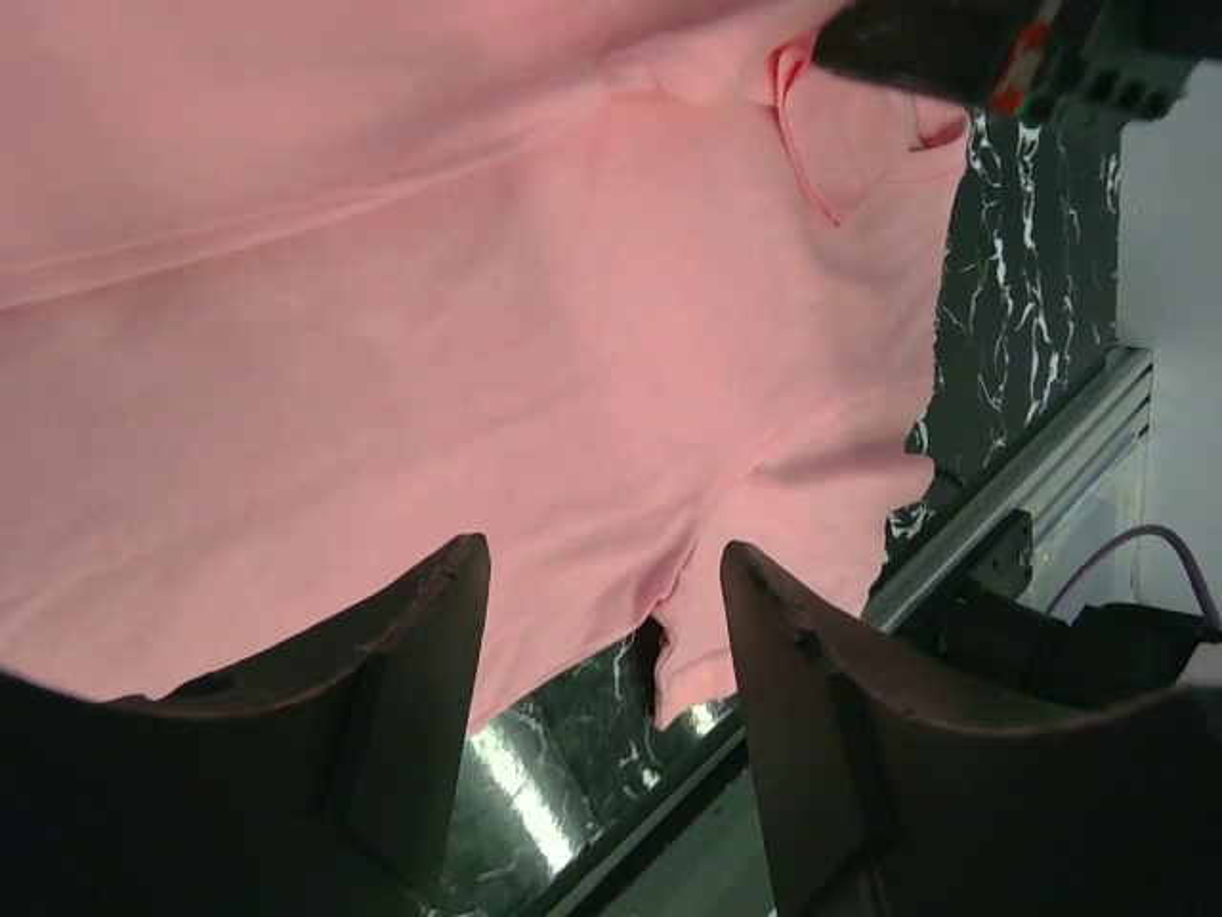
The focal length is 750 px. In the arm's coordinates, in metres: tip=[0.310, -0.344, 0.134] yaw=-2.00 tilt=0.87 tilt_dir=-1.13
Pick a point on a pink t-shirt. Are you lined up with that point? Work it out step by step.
Pink t-shirt: pixel (375, 277)
Going straight down, the gripper lands at: (387, 454)
Error right in the image ≈ -0.002 m
Error up in the image ≈ 0.055 m
Image right, in the arm's axes = (cos(yaw), sin(yaw)) = (cos(-2.00), sin(-2.00)) = (-0.416, -0.909)
Image up, in the arm's axes = (-sin(yaw), cos(yaw)) = (0.909, -0.416)
Move = error right * image right + error up * image up = -0.002 * (-0.416, -0.909) + 0.055 * (0.909, -0.416) = (0.051, -0.021) m
Goal = tip + move = (0.310, -0.344) + (0.051, -0.021) = (0.361, -0.365) m
Distance to move = sqrt(0.051^2 + (-0.021)^2) = 0.055 m
Lined up (within 0.02 m)? 0.055 >= 0.02, so no
